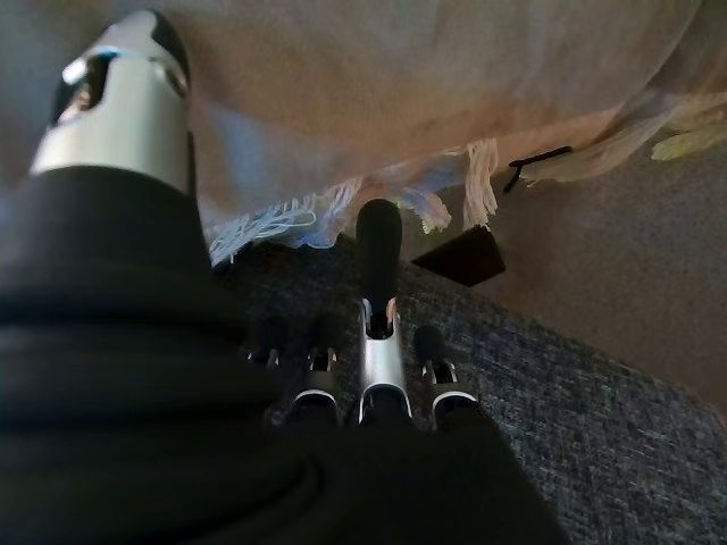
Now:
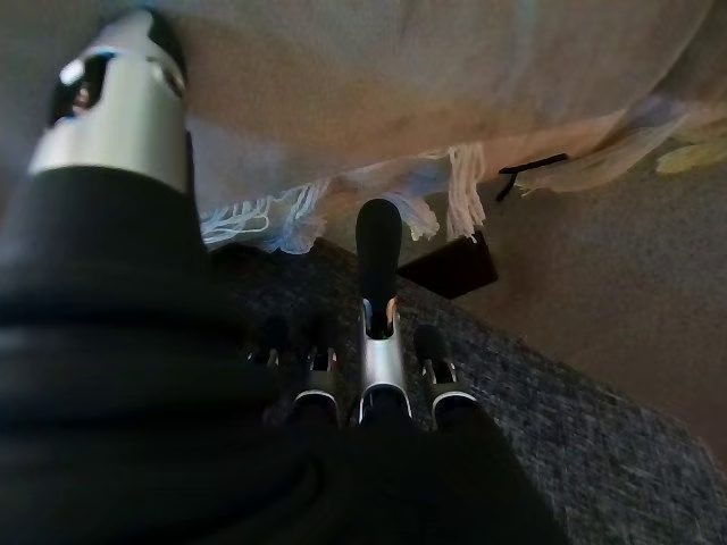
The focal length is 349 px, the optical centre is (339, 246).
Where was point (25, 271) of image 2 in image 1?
on the gripper
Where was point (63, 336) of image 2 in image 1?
on the gripper
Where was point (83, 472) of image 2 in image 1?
on the gripper
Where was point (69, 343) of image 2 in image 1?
on the gripper
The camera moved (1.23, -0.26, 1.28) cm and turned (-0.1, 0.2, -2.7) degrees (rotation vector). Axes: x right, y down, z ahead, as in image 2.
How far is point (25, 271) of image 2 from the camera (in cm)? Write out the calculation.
Same point in image 1: it moves with the camera, so can't triangulate
Depth by eye ≈ 4.1 cm
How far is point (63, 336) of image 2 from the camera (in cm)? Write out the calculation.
Same point in image 1: it moves with the camera, so can't triangulate
Depth by eye ≈ 4.1 cm
